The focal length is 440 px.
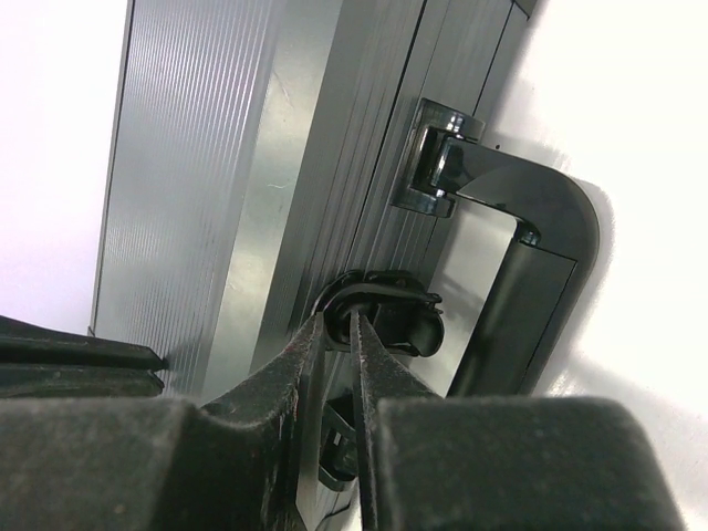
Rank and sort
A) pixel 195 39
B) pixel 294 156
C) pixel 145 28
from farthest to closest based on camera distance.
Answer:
pixel 145 28 > pixel 195 39 > pixel 294 156

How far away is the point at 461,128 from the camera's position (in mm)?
140

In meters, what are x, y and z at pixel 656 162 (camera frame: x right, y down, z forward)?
(0.094, -0.033, 0.135)

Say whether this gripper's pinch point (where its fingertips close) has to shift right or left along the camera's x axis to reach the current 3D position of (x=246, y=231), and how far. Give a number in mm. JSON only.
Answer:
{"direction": "left", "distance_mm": 28}

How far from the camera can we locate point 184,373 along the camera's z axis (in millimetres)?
174

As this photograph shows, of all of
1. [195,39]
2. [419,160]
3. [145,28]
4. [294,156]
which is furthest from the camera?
[145,28]

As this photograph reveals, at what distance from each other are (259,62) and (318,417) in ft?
0.347

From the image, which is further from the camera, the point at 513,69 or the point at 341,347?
the point at 513,69

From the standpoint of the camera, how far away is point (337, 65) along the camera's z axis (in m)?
0.119

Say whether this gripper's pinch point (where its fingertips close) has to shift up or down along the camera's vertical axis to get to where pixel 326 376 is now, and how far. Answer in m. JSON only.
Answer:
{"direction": "down", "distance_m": 0.022}

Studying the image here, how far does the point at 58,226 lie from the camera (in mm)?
540

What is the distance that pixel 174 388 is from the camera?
0.181 meters

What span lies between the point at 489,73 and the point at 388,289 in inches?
3.42

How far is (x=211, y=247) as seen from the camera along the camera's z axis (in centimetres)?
15.7

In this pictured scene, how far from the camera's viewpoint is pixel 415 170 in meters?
0.146

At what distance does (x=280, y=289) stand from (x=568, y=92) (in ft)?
0.407

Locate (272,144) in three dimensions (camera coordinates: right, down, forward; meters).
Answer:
(-0.024, -0.035, 0.125)

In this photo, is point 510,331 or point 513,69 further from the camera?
point 513,69

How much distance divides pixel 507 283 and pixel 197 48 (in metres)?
0.148

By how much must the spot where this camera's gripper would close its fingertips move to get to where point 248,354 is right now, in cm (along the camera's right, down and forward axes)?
(-3.0, 0.9, -0.7)

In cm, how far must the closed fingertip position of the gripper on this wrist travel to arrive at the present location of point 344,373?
3.4

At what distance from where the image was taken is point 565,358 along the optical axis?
0.156 meters

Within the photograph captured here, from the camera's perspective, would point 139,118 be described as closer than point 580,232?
No

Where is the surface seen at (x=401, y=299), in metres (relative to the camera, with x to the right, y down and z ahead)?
(0.015, 0.011, 0.153)

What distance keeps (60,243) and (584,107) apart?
611mm

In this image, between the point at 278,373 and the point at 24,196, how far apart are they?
0.567 m

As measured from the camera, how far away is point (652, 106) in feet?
0.447
